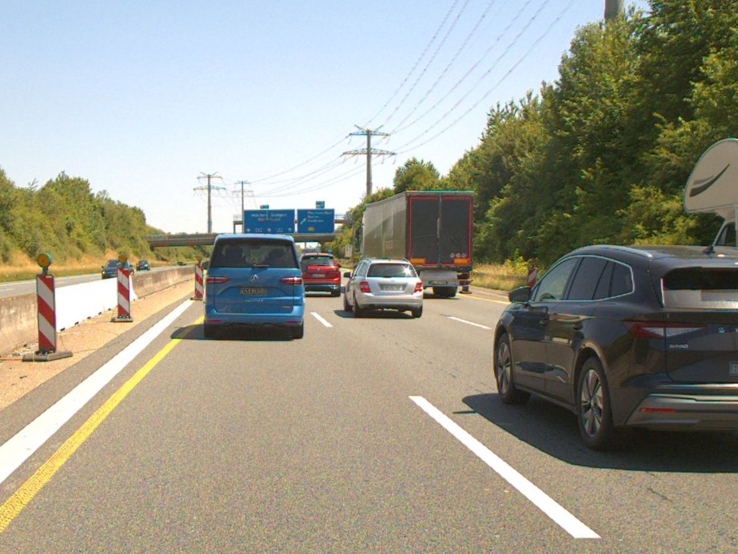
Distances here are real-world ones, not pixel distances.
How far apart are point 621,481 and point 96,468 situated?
365 cm

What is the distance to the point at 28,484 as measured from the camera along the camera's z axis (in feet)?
22.9

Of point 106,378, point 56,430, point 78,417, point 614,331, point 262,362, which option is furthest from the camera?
point 262,362

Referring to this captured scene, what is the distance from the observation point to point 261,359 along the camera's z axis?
15962mm

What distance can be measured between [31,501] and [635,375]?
4363 mm

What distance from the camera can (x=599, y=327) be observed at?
9.07 m

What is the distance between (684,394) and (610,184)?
160ft

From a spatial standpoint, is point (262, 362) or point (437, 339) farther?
point (437, 339)

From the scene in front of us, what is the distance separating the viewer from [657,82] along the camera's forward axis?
49620 millimetres

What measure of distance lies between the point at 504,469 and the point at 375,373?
6.35 meters

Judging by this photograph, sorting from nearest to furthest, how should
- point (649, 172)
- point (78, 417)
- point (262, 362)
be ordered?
point (78, 417)
point (262, 362)
point (649, 172)

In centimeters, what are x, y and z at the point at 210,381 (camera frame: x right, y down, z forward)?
(-191, 121, 1297)

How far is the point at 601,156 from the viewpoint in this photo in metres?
58.8

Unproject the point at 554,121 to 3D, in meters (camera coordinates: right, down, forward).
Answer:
(11.67, -9.39, 69.57)

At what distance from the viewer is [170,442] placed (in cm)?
873

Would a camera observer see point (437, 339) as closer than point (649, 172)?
Yes

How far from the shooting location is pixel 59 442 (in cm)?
859

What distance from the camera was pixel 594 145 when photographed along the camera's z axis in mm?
58774

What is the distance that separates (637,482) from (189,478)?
10.1ft

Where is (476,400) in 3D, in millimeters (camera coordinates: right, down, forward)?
(1138, 1260, 11810)

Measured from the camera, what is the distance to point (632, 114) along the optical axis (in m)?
55.2

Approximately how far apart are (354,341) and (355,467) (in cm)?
1148

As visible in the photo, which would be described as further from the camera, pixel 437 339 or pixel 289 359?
pixel 437 339
